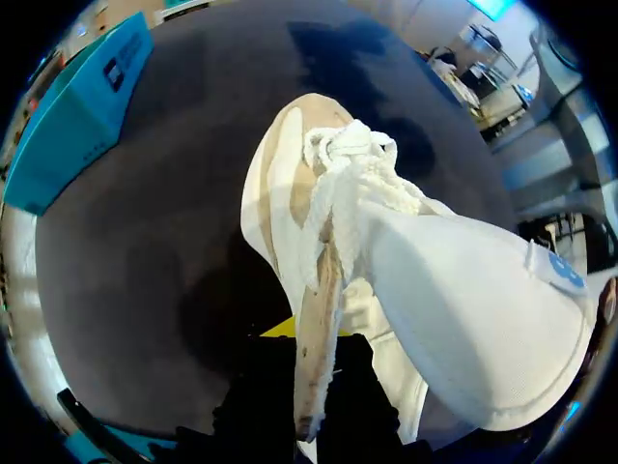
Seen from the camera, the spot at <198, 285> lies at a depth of 16.5cm.
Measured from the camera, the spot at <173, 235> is 16.9cm away.
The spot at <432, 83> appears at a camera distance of 27.6cm.
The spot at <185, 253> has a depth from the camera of 16.8cm.
